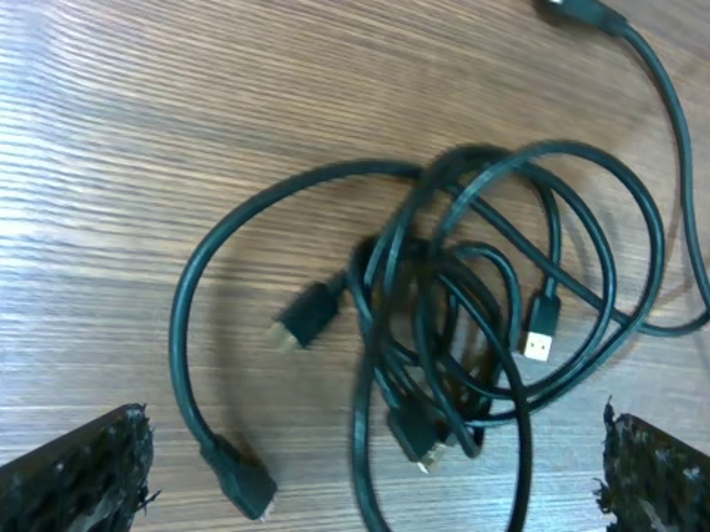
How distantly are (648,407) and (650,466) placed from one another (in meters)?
0.218

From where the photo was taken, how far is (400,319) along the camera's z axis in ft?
0.657

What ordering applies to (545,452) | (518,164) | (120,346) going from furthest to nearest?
(545,452)
(518,164)
(120,346)

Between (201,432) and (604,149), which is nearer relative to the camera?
(201,432)

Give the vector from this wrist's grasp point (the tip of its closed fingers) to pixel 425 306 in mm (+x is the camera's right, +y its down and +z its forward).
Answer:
(22, -19, 86)

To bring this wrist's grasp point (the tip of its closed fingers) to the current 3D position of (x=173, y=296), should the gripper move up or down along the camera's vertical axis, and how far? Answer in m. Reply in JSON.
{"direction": "up", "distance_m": 0.023}

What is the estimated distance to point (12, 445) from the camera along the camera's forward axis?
0.163 metres

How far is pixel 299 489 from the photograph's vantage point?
0.196 meters

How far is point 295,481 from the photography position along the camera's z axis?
0.195 metres

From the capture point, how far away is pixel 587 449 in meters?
0.246

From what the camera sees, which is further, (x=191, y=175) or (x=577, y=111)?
(x=577, y=111)

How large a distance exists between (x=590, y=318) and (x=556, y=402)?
0.046m

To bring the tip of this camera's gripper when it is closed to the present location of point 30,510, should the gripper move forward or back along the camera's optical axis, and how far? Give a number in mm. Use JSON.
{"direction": "back", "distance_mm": 28}

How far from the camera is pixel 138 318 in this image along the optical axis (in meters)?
0.171

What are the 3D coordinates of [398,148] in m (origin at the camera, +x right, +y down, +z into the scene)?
(0.018, -0.048, 0.196)

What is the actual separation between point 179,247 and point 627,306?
0.725ft

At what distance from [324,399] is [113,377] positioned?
0.077 m

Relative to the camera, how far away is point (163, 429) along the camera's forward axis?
0.177 meters

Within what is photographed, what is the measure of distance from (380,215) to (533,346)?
0.316 ft

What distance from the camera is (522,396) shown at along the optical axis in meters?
0.197

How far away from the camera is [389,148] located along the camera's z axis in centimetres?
19.5

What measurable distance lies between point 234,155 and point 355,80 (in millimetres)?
56

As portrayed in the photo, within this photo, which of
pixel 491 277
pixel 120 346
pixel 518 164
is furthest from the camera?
pixel 491 277

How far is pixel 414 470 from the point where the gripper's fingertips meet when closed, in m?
0.133

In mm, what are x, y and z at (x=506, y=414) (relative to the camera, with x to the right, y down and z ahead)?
(69, 67, 213)

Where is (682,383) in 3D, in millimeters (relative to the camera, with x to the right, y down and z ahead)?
(191, 69, 266)

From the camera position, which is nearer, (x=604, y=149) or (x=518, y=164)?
(x=518, y=164)
